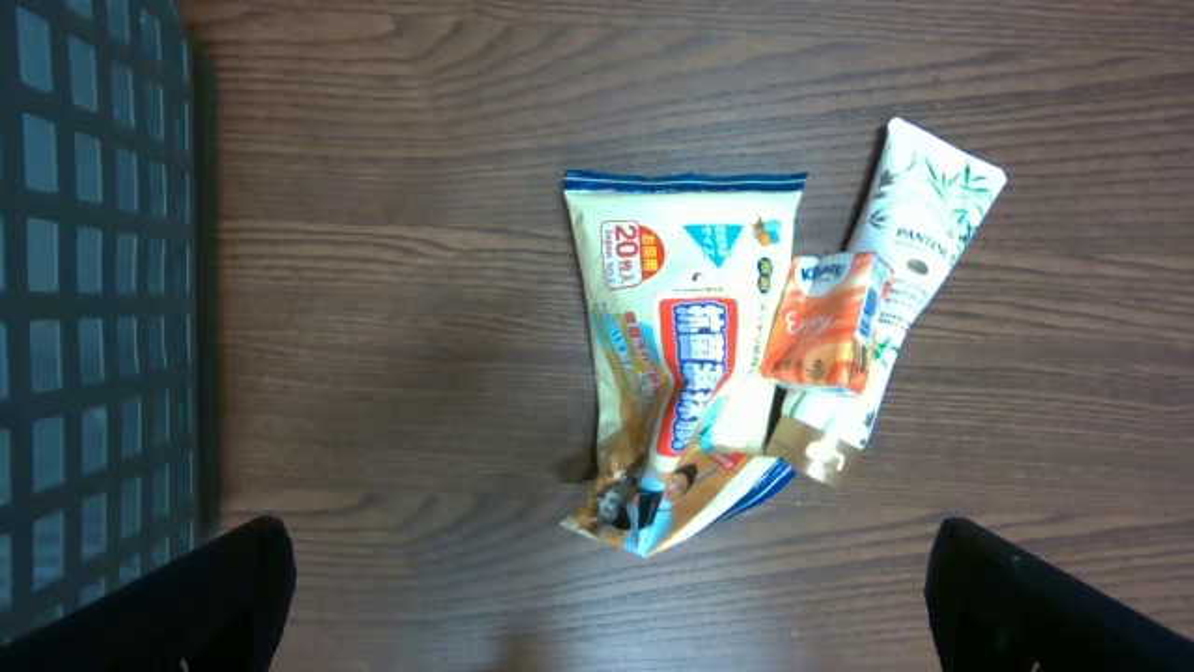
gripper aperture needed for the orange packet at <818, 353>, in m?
0.051
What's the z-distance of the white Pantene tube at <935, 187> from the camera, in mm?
342
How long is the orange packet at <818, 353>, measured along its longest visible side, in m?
0.082
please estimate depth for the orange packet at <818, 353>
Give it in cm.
32.9
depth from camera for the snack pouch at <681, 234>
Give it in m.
0.328
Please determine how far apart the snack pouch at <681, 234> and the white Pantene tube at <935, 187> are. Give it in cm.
15.0
